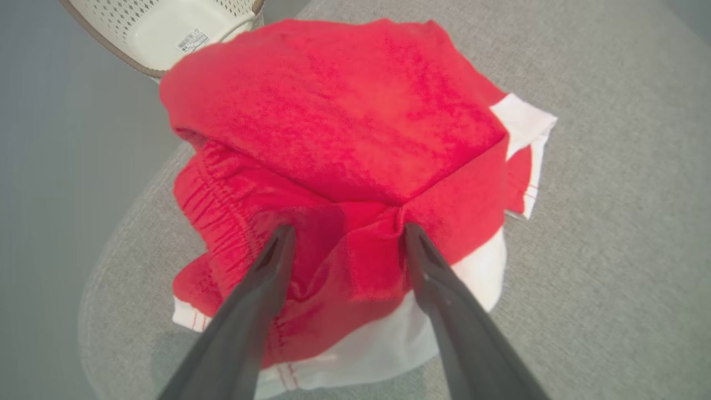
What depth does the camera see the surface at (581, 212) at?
~0.162 meters
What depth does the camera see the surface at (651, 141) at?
~0.182 meters
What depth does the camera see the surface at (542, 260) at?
~0.155 meters
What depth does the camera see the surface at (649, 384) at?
~0.151 meters
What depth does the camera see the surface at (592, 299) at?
~0.154 meters
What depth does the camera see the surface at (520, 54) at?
~0.182 meters
